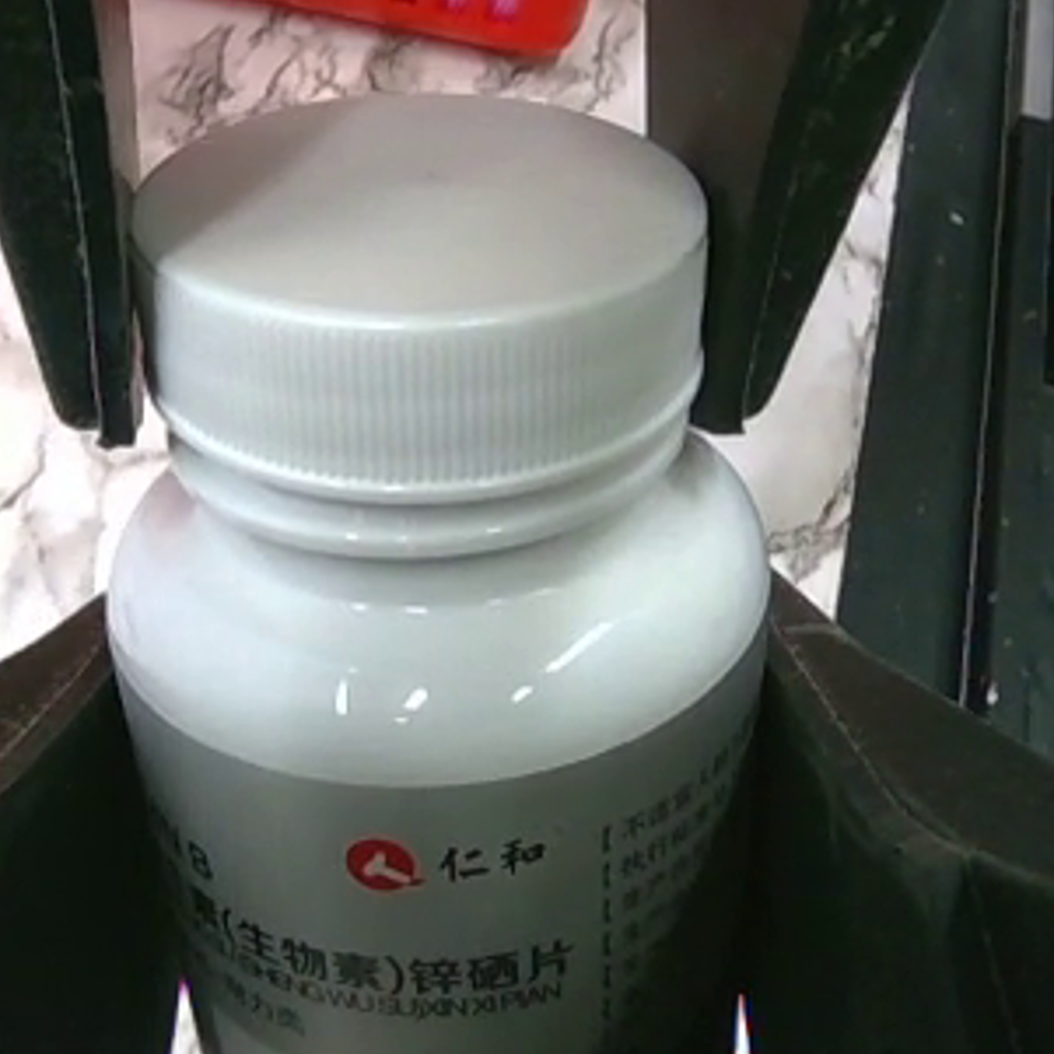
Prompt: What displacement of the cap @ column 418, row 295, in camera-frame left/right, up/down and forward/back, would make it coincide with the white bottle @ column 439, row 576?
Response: right: 0.1 centimeters / down: 1.7 centimeters / forward: 0.7 centimeters

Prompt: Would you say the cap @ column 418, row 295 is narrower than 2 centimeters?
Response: no

